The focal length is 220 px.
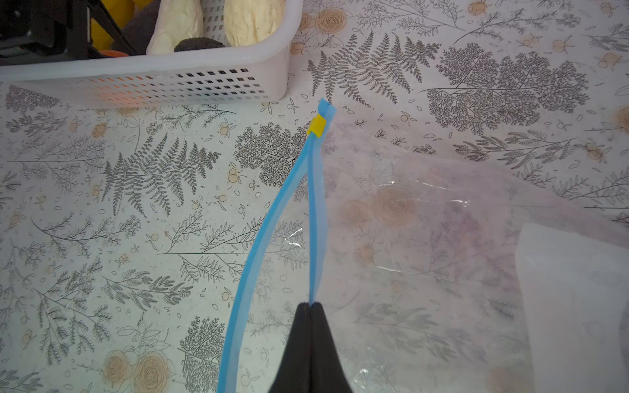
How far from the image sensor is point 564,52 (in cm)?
23.7

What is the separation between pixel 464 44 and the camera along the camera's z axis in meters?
0.255

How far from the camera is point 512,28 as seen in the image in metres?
0.251

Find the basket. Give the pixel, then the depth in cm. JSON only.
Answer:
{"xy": [204, 78], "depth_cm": 21.7}

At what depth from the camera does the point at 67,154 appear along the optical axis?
0.297 meters

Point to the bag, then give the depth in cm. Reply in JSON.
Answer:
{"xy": [425, 237], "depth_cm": 21.2}

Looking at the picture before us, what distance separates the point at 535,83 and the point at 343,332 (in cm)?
31.0

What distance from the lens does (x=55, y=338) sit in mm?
239

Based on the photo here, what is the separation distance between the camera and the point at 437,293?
200 millimetres

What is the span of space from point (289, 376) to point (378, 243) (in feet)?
0.567

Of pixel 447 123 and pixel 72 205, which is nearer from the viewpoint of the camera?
pixel 447 123

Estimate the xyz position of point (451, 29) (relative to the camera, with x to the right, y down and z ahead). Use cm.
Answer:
(16.7, -18.0, 26.2)

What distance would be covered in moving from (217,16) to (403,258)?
0.377m

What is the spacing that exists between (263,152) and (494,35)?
0.964 feet

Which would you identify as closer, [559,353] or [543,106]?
[559,353]

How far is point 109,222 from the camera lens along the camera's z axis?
0.264 meters

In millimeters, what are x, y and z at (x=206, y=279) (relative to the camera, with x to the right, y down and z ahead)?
(-109, 87, 232)

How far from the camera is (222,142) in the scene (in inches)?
10.55

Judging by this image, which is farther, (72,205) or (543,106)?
(72,205)
